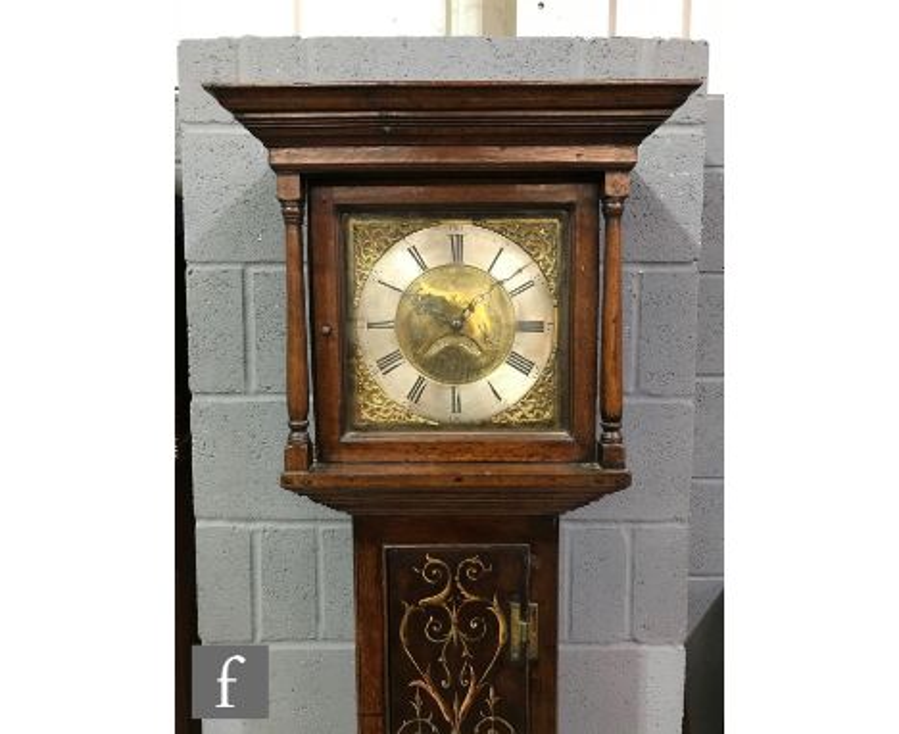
(1) I want to know how far the engraved dial centre is from the camera. I need it in m. Roughly is fine.
Solution: 1.9
(2) I want to know how far the clock cornice is from the camera. I need it in m. Roughly is fine.
Solution: 1.8
(3) I want to know how far point 632,527 is from the camera. I need it in m. Roughly is fine.
Solution: 2.2
(4) I want to know how far point 362,164 is from the camera. I need it in m. Roughly is fine.
Solution: 1.8
